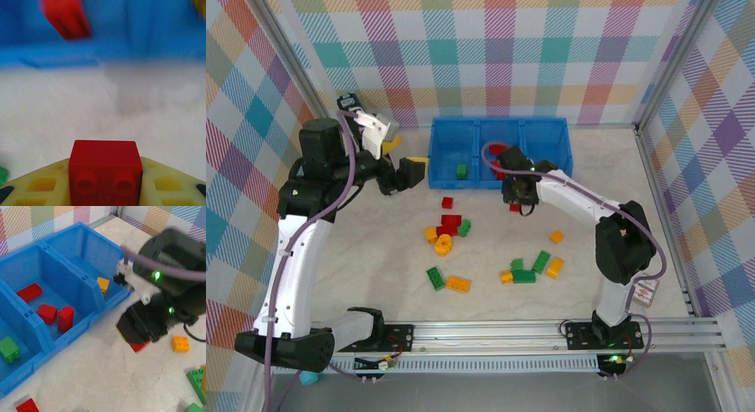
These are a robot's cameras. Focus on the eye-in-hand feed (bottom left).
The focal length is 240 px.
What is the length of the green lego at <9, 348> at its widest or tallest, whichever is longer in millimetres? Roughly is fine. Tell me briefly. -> Approximately 50 mm.
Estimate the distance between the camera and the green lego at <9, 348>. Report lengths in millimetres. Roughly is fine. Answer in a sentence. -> I'd estimate 483 mm.
